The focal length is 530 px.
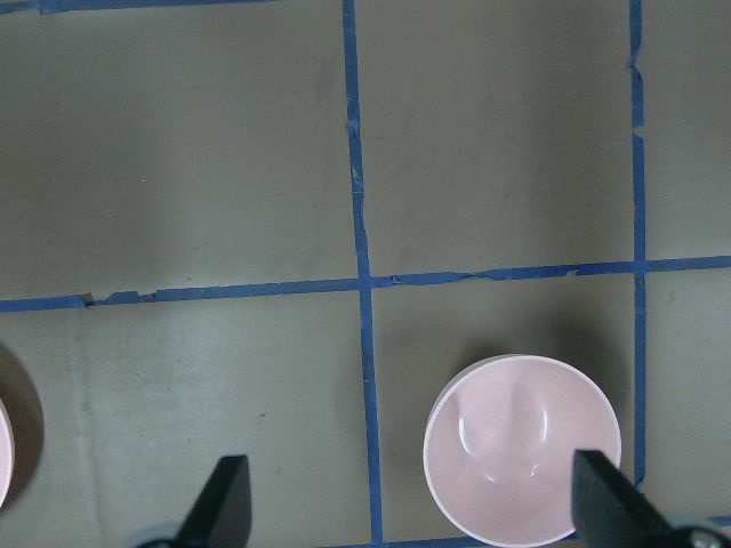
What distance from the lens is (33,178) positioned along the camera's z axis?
0.43 meters

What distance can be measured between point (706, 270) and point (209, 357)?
0.43 meters

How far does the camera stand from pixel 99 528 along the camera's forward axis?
459 millimetres

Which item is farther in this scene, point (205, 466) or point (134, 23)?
point (205, 466)

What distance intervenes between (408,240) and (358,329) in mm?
87

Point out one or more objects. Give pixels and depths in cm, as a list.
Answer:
- bowl (522,446): 46.0 cm

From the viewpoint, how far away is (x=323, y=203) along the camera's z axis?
439 mm

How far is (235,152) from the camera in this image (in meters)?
0.43

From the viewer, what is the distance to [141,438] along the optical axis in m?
0.45

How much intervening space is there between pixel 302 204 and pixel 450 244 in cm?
12.9

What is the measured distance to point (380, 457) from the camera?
0.46 meters

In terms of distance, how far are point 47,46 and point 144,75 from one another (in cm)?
8.0

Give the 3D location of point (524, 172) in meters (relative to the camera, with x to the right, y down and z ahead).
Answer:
(0.127, -0.082, 0.441)

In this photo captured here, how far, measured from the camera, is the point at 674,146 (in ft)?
1.45

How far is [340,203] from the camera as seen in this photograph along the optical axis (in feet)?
1.44

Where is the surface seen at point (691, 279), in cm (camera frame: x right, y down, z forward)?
(27.5, 0.7, 45.4)

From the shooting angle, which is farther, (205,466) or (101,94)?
(205,466)
